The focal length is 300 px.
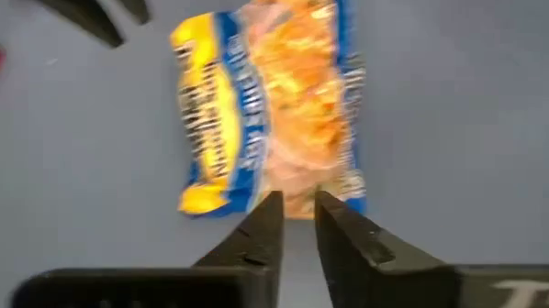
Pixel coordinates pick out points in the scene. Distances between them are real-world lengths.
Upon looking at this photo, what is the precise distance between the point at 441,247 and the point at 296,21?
0.135 meters

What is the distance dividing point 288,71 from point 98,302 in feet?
0.419

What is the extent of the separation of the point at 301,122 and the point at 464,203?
93 millimetres

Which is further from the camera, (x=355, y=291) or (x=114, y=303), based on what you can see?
(x=355, y=291)

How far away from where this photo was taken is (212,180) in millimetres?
163

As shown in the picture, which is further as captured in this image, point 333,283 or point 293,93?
point 293,93

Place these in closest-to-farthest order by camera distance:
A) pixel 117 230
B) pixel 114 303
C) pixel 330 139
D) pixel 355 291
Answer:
pixel 114 303
pixel 355 291
pixel 330 139
pixel 117 230

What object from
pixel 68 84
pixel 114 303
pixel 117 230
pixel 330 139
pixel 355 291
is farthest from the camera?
pixel 68 84

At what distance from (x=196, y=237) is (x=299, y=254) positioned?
0.226 ft

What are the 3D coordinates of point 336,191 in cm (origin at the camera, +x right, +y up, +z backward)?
(2.9, -1.7, -13.9)

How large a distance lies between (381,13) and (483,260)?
0.465 feet

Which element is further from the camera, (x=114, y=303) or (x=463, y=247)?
(x=463, y=247)

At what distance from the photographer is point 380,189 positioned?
163 mm

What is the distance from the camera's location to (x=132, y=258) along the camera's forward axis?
21.1 cm

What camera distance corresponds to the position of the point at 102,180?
225 millimetres

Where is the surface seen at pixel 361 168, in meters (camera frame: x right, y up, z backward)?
(0.048, -0.008, -0.167)

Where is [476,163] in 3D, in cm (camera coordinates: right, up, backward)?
(10.2, -0.5, -14.9)

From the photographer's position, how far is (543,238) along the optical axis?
5.45 inches

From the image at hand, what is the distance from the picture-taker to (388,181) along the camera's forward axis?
0.530 feet

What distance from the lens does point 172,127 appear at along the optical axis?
208mm

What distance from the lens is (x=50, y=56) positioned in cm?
25.4

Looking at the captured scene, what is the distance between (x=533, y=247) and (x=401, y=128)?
0.083 metres

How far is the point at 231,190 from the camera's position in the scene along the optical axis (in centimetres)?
15.8
